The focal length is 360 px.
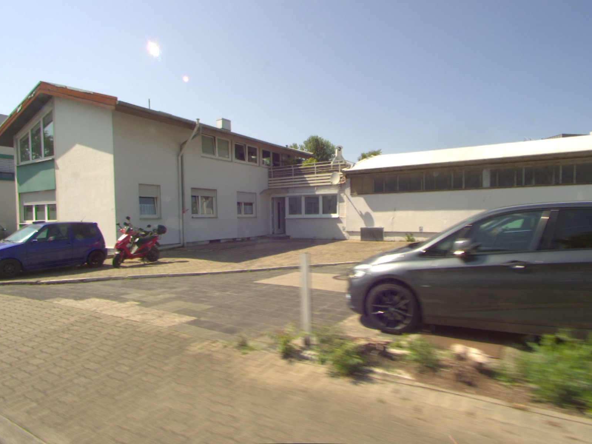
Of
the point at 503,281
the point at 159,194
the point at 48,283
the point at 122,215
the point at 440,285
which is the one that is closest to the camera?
the point at 503,281

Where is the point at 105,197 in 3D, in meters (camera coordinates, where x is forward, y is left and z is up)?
(14.06, 7.33, 0.92)

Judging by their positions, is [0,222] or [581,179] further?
[0,222]

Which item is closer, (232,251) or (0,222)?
(232,251)

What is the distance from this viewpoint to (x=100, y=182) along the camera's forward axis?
1427 centimetres

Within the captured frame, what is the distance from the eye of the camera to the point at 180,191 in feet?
53.2

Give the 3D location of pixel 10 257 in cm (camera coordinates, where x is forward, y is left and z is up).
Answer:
(926, 722, -86)

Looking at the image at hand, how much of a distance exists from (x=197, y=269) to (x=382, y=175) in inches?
445

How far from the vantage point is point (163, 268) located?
10432 millimetres

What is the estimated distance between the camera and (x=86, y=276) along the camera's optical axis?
920cm

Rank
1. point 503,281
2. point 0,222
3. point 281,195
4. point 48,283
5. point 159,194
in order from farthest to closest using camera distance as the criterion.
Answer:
point 0,222
point 281,195
point 159,194
point 48,283
point 503,281

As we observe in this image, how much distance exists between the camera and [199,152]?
17.2 metres

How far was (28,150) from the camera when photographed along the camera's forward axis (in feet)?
59.4

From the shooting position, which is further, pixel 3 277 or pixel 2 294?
pixel 3 277

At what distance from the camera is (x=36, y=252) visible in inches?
385

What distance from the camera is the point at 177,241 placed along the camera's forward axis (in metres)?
16.1

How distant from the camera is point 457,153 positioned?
18123 mm

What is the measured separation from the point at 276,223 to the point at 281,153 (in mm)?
4356

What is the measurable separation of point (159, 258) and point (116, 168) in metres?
3.90

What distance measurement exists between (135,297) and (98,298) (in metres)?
0.66

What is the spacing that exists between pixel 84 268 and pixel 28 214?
34.6 ft

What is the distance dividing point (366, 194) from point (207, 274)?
1124cm

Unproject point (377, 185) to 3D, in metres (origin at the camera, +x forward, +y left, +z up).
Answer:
(19.79, -4.46, 1.92)
